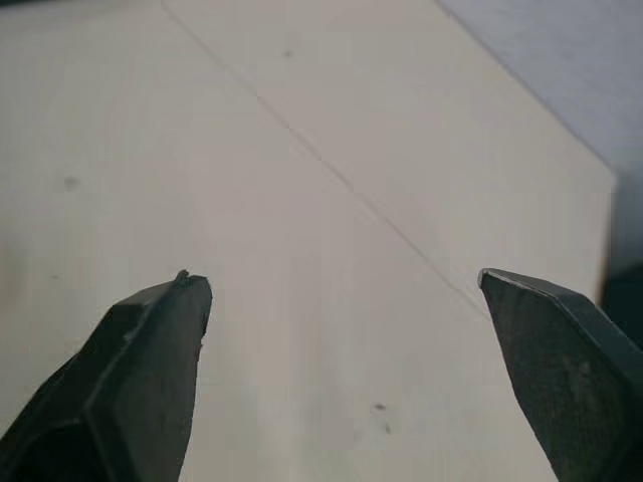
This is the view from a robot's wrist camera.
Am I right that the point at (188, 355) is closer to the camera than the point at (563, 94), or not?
Yes
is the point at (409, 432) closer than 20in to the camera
Yes
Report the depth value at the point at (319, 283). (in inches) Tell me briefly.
The depth at the point at (319, 283) is 9.2in.
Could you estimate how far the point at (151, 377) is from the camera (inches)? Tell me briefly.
The camera is separated from the point at (151, 377) by 2.5in.
